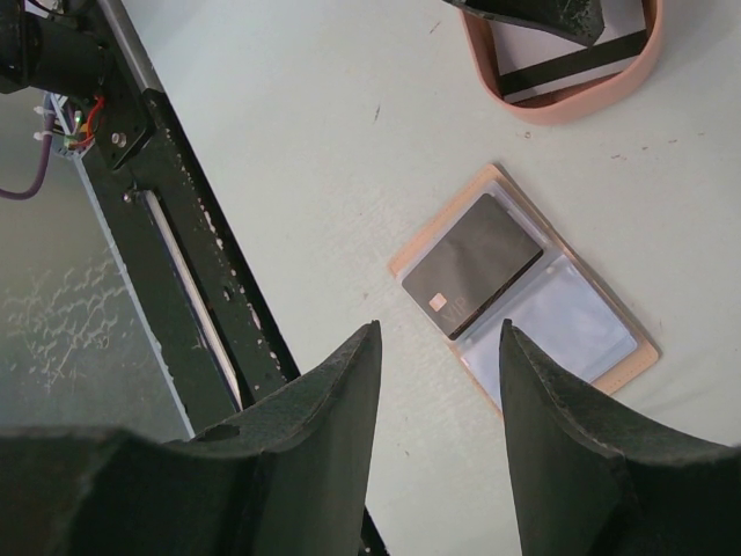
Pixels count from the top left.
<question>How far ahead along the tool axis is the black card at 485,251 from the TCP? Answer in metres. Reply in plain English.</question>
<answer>Looking down the gripper's axis, the fingertips are behind the black card at 485,251 by 0.132 metres.</answer>
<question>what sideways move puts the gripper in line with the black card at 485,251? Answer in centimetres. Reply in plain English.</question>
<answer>Measured left/right from the fingertips, the black card at 485,251 sits 2.8 centimetres right.</answer>
